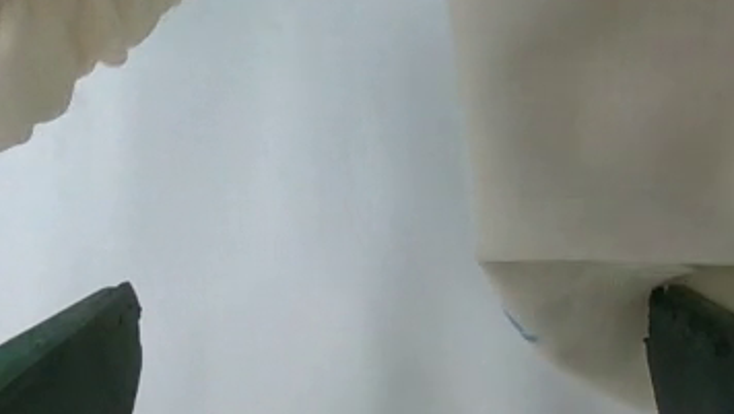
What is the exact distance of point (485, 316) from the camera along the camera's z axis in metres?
0.25

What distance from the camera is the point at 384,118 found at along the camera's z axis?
28.3cm

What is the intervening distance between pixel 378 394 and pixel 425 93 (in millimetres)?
98

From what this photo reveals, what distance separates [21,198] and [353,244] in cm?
10.4

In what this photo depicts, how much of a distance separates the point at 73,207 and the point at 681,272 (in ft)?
0.66

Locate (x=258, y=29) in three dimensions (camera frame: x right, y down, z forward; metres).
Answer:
(-0.036, -0.060, 0.302)

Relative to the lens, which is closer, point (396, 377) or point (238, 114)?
point (396, 377)

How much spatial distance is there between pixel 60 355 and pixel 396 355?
0.14m

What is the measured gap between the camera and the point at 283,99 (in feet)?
0.95

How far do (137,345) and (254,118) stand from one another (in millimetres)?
147

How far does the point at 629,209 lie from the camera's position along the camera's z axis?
0.386 feet

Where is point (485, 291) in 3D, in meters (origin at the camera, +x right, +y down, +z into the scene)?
(0.034, 0.024, 0.256)

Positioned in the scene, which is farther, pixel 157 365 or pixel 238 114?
pixel 238 114

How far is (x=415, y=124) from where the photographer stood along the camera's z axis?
28.2 cm

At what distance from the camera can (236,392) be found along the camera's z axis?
248mm

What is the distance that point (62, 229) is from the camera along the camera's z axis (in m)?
0.27

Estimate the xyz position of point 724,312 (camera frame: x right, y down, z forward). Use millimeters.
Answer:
(51, 15, 125)

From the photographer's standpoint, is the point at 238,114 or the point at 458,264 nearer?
the point at 458,264

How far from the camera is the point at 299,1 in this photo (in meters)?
0.31

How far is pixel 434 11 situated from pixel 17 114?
194 millimetres

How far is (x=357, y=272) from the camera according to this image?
26.1cm
